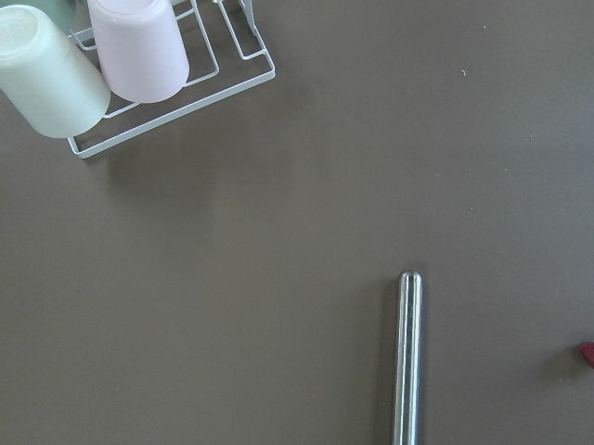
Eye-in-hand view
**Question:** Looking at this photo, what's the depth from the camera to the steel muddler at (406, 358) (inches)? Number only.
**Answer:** 16.2

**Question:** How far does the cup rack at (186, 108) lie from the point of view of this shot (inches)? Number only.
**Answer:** 17.6

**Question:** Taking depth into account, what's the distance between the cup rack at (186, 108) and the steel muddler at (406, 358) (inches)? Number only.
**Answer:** 13.1

